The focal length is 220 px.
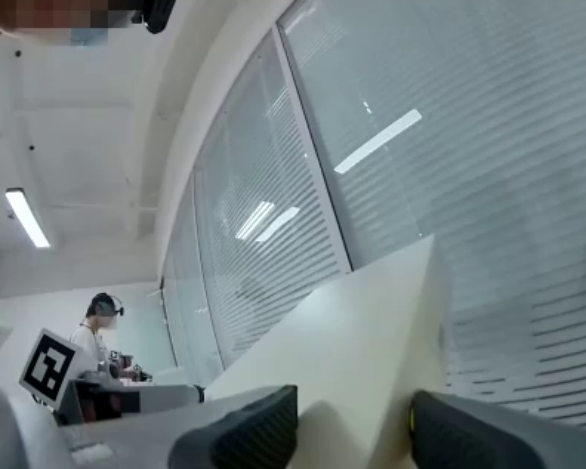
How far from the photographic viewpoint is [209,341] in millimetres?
1387

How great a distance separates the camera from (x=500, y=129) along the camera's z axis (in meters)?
0.27

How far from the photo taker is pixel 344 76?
57.9 centimetres

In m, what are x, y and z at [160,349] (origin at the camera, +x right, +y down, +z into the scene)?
(-2.675, 2.078, 3.845)

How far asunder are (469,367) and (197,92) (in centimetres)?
278.5

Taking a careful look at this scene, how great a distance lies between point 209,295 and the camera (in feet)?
4.41

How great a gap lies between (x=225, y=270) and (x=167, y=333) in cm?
400.7

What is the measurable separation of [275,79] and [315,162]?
0.54m

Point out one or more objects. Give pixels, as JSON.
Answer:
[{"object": "board", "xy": [347, 339]}]

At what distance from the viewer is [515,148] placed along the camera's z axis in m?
0.25

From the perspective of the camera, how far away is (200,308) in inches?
59.72

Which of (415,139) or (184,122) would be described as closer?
(415,139)

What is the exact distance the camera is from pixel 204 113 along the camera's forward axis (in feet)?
5.55

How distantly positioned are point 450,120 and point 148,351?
5200 mm

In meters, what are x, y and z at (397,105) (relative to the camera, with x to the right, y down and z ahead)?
(0.211, -0.292, 0.439)

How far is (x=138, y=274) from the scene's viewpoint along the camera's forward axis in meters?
4.46

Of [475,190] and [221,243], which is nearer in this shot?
[475,190]

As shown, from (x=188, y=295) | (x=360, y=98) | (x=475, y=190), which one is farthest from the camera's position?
(x=188, y=295)
